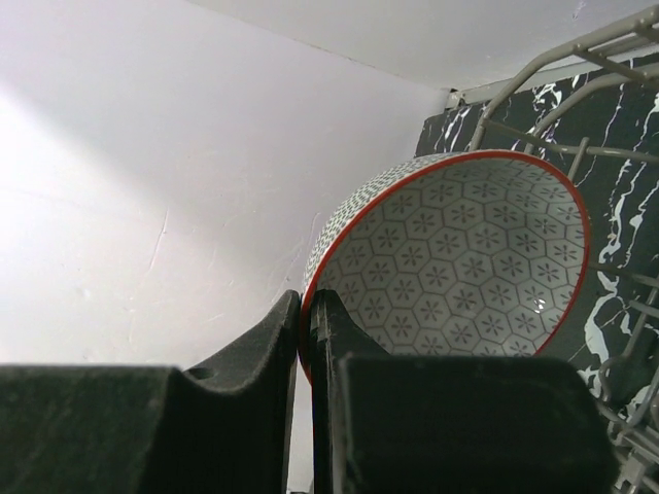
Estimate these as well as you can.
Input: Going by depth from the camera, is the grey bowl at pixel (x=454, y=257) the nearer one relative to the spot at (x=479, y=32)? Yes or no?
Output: Yes
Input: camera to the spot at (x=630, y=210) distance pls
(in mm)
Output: 228 millimeters or so.
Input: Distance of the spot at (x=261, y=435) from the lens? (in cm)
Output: Depth: 7.1 centimeters.
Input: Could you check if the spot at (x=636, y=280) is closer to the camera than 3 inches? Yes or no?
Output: No
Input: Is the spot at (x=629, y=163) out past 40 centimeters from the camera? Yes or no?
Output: No
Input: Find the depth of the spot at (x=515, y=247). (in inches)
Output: The camera is 7.1 inches from the spot at (x=515, y=247).
